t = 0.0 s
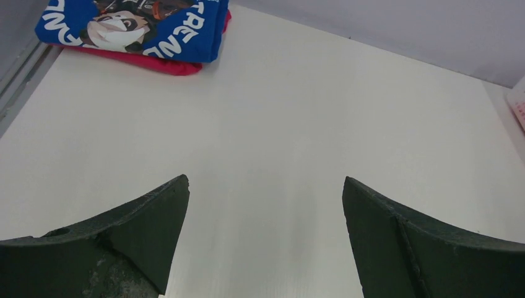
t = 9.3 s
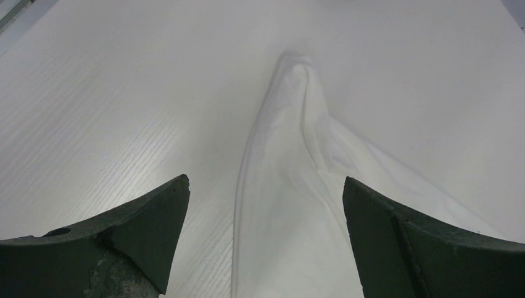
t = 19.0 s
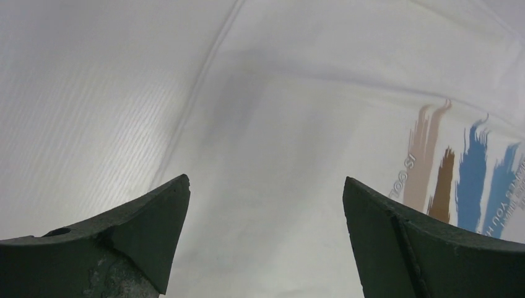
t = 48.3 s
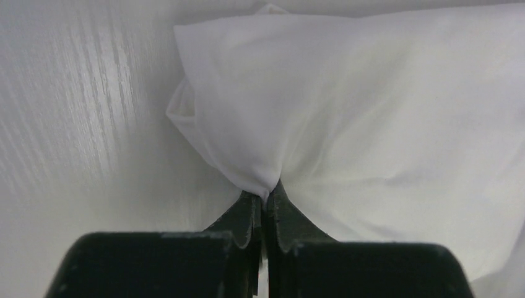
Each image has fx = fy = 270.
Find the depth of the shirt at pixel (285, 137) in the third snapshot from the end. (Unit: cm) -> 32.0 cm
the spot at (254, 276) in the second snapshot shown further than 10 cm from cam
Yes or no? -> Yes
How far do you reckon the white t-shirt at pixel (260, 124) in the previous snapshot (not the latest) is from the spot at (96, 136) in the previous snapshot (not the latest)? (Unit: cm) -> 14.0 cm
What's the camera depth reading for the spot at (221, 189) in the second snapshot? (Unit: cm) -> 29.8 cm
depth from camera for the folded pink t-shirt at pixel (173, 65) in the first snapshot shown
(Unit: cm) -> 41.5 cm
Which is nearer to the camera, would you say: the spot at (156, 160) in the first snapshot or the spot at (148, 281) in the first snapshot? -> The spot at (148, 281) in the first snapshot
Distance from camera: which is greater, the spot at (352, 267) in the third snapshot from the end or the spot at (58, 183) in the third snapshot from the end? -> The spot at (352, 267) in the third snapshot from the end
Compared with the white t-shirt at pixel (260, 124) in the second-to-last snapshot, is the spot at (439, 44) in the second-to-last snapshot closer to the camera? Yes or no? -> No
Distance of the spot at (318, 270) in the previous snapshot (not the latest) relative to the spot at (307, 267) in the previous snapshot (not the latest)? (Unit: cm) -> 1.5 cm
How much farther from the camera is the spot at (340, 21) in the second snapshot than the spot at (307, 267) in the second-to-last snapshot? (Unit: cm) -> 4.9 cm
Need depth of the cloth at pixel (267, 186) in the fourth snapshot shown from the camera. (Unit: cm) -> 12.3 cm
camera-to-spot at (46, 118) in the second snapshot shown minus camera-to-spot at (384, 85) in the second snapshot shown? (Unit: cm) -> -11.2 cm
